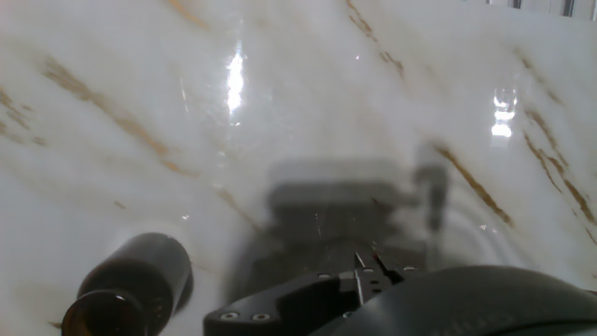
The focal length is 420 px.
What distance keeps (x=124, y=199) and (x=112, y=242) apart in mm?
34

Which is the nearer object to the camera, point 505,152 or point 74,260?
point 74,260

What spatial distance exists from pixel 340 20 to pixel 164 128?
155 mm

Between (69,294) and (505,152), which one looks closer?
(69,294)

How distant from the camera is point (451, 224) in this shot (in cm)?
34.5

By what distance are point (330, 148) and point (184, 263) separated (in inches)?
5.46

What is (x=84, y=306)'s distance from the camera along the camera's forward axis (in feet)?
0.717

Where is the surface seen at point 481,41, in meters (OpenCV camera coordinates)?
(0.139, -0.101, 0.333)

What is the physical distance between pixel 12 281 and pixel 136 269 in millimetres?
136

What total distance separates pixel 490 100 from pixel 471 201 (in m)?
0.082

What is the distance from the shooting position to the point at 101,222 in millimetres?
314

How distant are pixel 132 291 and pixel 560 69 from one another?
0.352 metres

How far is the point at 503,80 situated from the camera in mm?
338

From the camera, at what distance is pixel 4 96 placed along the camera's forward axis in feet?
0.978

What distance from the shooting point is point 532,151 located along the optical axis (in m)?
0.347

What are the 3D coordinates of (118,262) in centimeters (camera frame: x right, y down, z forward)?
(-10.9, 5.5, 24.9)

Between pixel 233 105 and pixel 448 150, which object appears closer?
pixel 233 105

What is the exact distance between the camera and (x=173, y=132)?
1.029 ft

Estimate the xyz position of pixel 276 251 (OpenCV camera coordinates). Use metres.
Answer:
(-0.022, 0.064, 0.331)

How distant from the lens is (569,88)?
34.5 cm

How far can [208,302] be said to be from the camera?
0.329 m
